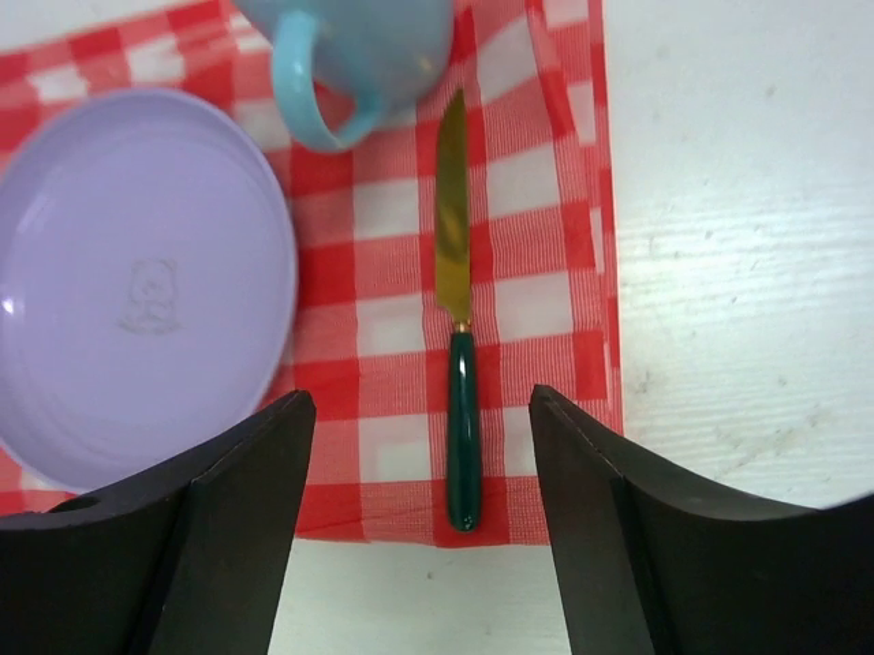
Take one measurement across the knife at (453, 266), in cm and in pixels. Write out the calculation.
Physical size: about 18.3 cm
Edges: (446, 110), (465, 531)
Size in the image = sqrt((465 - 446)^2 + (531 - 110)^2) = 421 px
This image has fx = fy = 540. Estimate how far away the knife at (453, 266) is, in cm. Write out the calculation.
Distance from the camera = focal length * physical size / size in the image = 540 * 18.3 / 421 = 23.5 cm
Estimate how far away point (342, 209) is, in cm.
25.2
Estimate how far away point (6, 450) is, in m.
0.261
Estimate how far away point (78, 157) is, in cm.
28.3
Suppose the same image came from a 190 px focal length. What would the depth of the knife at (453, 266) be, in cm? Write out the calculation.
Distance from the camera = focal length * physical size / size in the image = 190 * 18.3 / 421 = 8.3 cm
